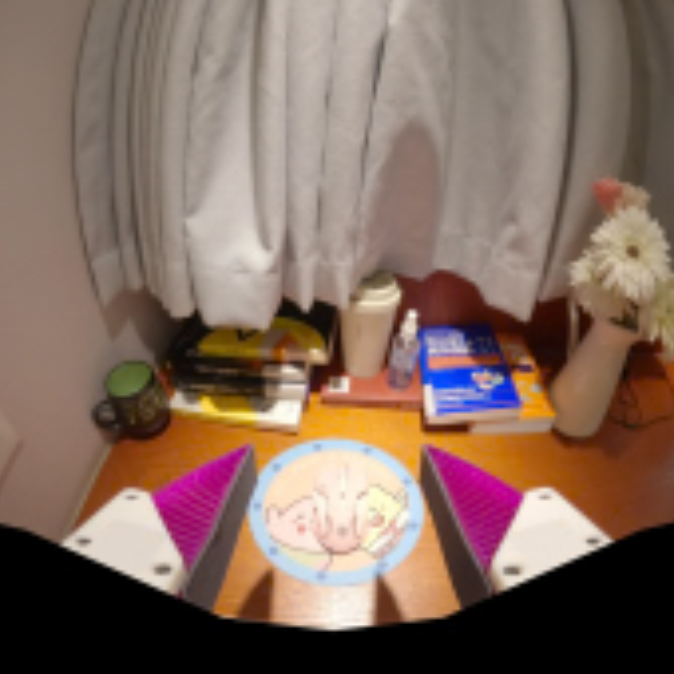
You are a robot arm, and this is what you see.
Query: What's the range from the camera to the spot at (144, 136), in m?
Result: 0.303 metres from the camera.
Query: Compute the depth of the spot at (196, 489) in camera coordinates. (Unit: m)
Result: Approximately 0.112 metres.
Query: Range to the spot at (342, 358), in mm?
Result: It's about 562 millimetres away.
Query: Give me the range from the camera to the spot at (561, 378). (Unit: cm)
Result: It's about 48.3 centimetres away.
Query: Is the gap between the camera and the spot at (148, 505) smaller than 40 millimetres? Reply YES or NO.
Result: NO
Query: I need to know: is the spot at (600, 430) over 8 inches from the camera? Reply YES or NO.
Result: YES
